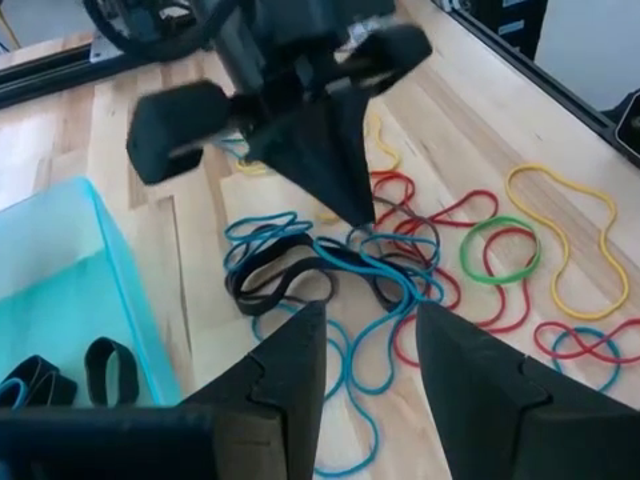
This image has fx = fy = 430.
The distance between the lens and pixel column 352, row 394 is 0.257 metres.
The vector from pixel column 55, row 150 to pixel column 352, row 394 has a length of 0.433 metres.
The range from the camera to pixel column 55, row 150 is 0.486 metres.
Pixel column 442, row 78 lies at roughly 0.445 metres from the camera.
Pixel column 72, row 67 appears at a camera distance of 0.576 metres.
